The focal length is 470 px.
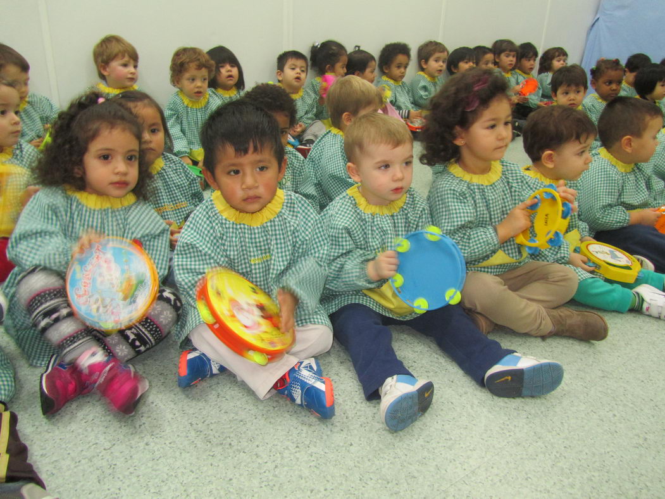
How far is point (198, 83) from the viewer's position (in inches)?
116

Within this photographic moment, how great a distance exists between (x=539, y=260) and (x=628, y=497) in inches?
33.1

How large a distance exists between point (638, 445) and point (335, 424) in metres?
0.74

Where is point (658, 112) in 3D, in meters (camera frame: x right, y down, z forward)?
(1.39, -0.58, 1.99)

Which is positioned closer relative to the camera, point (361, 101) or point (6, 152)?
point (6, 152)

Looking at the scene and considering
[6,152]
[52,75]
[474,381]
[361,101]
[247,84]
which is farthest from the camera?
[247,84]

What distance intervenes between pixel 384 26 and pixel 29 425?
4.38 metres

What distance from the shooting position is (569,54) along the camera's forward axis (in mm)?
6105

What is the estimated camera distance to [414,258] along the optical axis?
132 cm

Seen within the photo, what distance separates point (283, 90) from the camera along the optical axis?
200 cm

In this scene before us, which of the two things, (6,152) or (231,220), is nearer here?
(231,220)

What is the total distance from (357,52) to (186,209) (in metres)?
2.80

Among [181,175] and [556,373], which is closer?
[556,373]

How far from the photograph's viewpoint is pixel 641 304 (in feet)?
5.61

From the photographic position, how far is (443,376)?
53.4 inches

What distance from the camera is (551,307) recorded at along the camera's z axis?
1.61 m

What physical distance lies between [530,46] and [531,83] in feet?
5.97

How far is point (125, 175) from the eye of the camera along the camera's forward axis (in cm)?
133

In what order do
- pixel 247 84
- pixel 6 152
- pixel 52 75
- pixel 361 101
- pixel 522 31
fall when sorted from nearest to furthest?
pixel 6 152 → pixel 361 101 → pixel 52 75 → pixel 247 84 → pixel 522 31

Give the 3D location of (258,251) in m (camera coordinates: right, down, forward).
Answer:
(-0.21, 0.00, 1.34)

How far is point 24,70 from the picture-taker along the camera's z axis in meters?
2.32

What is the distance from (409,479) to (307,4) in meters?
3.84

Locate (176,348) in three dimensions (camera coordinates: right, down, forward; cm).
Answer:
(-49, 31, 146)
